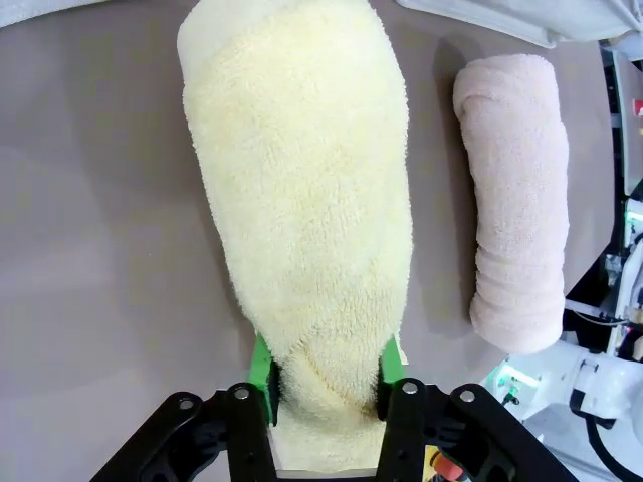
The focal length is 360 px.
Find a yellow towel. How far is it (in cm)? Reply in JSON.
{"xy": [302, 200], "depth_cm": 10.2}
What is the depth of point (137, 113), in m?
0.132
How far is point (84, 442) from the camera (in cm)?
13.3
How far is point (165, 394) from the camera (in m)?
0.154
